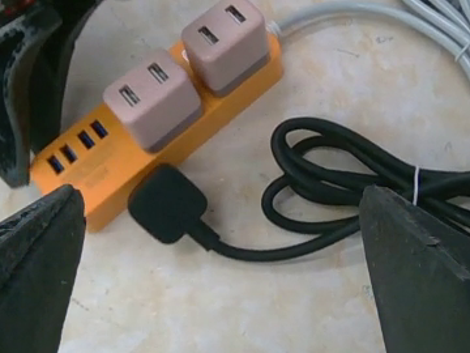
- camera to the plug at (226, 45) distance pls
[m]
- Approximately 0.289 meters.
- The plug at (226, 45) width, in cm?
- Something like 4.5 centimeters.
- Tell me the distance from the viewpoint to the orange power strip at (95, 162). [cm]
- Roughly 31.6 centimeters.
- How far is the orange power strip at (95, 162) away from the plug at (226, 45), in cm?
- Close to 10.0 centimeters.
